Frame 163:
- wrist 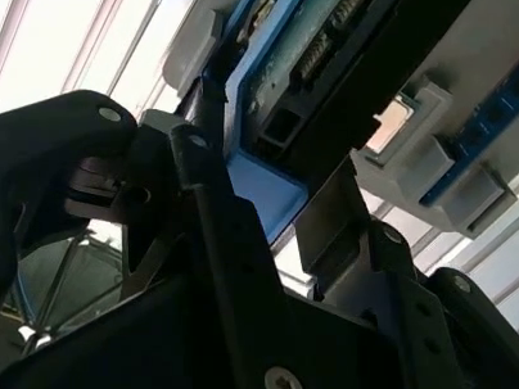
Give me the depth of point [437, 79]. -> The camera is 26.7 cm from point [437, 79].
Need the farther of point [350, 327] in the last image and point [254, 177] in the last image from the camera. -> Point [254, 177] in the last image, it's more distant.
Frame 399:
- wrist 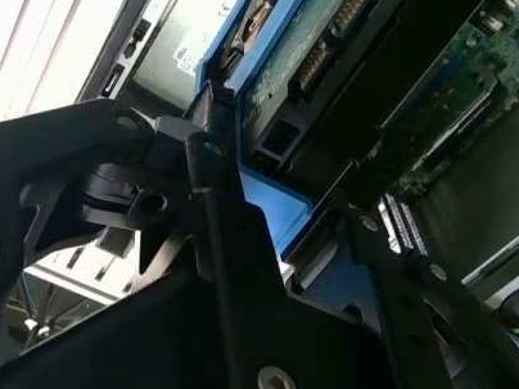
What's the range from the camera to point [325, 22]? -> The depth is 12.0 cm.
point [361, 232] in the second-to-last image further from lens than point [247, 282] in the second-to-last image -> Yes
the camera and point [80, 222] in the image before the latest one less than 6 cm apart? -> No
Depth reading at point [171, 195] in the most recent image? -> Looks like 11.1 cm.
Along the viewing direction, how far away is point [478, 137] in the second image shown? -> 52.0 cm from the camera.
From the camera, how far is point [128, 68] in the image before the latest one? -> The depth is 27.0 cm.
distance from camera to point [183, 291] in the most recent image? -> Approximately 8.1 cm.
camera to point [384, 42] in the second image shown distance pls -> Its depth is about 11.7 cm.
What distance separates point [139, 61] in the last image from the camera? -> Looks like 31.5 cm.
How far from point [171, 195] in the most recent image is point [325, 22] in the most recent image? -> Roughly 5.5 cm in a straight line.
